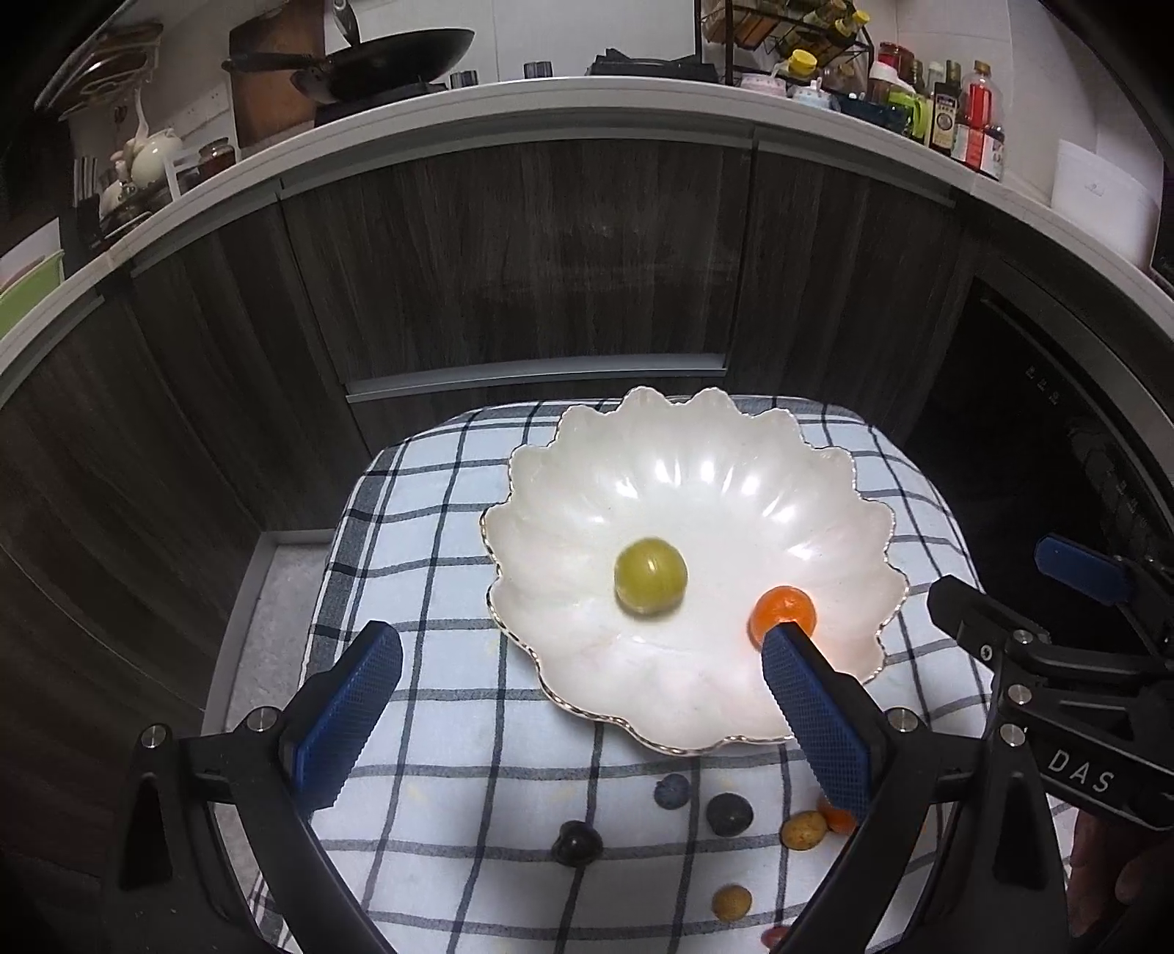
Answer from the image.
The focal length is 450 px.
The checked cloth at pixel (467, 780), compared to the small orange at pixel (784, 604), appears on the left side in the image.
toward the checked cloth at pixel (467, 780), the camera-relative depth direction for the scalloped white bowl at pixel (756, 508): closer
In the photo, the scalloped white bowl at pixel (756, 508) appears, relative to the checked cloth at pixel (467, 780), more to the right.
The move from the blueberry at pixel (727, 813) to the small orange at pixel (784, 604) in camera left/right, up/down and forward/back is 1.9 inches right, 4.2 inches up and 2.6 inches forward.
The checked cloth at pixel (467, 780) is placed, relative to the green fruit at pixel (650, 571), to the left in this shot.
